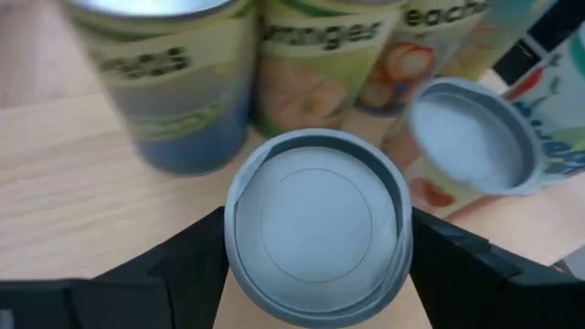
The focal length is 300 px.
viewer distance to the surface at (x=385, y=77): 176 millimeters
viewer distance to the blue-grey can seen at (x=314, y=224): 102 millimeters
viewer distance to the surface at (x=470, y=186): 125 millimeters
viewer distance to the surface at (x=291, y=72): 132 millimeters
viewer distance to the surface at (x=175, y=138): 135 millimeters
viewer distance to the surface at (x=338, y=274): 95 millimeters
